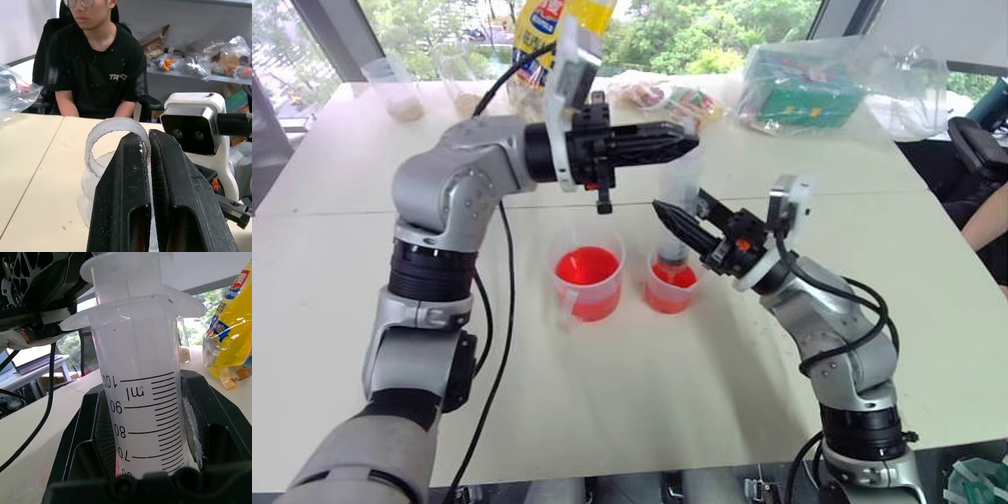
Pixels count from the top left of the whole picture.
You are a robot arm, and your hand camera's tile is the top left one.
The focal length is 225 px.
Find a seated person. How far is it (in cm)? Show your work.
Location: (91, 52)
Edges: (47, 51), (142, 51)
Size in pixels = 142 - 47 = 95 px
Actual size ≈ 38.1 cm
Distance from the camera = focal length × actual size / size in pixels = 225 × 38.1 / 95 = 90.2 cm
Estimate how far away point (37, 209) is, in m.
0.332
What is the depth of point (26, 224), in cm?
30.6
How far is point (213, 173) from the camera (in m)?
0.172
